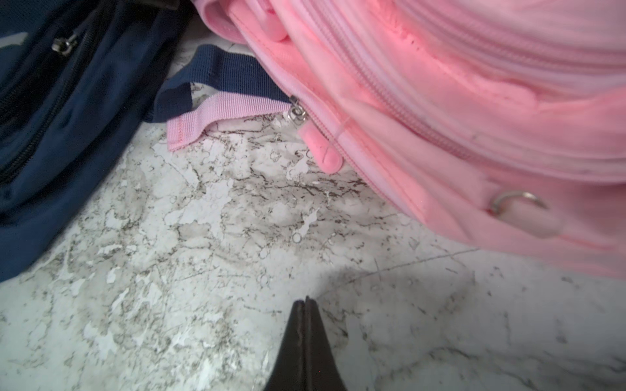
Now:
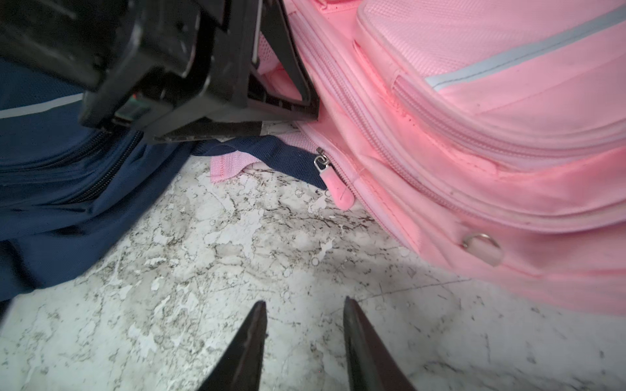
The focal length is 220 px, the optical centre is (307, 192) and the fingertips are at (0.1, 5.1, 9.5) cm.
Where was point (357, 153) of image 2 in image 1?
[339, 98]
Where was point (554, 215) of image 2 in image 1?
[620, 158]
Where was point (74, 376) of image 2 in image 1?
[28, 384]
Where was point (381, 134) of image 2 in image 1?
[373, 62]
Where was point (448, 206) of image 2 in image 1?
[466, 156]
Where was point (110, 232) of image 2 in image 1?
[50, 219]
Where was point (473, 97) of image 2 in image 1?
out of view
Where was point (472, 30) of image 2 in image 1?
out of view
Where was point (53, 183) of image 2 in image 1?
out of view
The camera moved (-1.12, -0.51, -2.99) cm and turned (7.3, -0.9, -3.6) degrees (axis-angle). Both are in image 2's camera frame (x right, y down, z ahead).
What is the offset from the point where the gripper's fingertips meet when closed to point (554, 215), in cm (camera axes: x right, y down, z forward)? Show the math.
Same point in image 1: (620, 158)
Lens distortion: small
Corrected for the turn = (620, 158) rotated by (-7.3, 0.9, 3.6) degrees = (629, 206)
Disparity in x = 629 − 554 = 75 px
Pixels from centre = 629 − 307 = 322 px
Depth = (focal length × move right − pixels from centre × move ahead) ÷ disparity = (220 × (-1.12) − 322 × (-2.99)) ÷ 75 = (-246.4 − (-962.78)) ÷ 75 = 716.38 ÷ 75 = 9.6 cm
Right of the camera = (x − centre x) × depth ÷ focal length = (554 − 307) × 9.6 ÷ 220 = 10.8 cm
Down from the camera = (y − centre y) × depth ÷ focal length = (215 − 192) × 9.6 ÷ 220 = 1.0 cm
Offset = (right, down, depth) − fingertips = (10.8, 1.0, 9.6) − (0.1, 5.1, 9.5) = (10.7, -4.1, 0.1) cm
Between the fingers? no
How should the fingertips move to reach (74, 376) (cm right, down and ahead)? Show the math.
Same point in image 1: (28, 384)
Lens distortion: small
Corrected for the turn = (28, 384) rotated by (-7.3, 0.9, 3.6) degrees = (-11, 414)
Disparity in x = -11 − 74 = -85 px
Pixels from centre = -11 − 307 = -318 px
Depth = (focal length × move right − pixels from centre × move ahead) ÷ disparity = (220 × (-1.12) − (-318) × (-2.99)) ÷ (-85) = (-246.4 − 950.82) ÷ (-85) = -1197.22 ÷ (-85) = 14.1 cm
Right of the camera ≈ -15.0 cm
Down from the camera ≈ 11.1 cm
Offset = (right, down, depth) − fingertips = (-15.0, 11.1, 14.1) − (0.1, 5.1, 9.5) = (-15.1, 6.0, 4.6) cm
Between the fingers? no
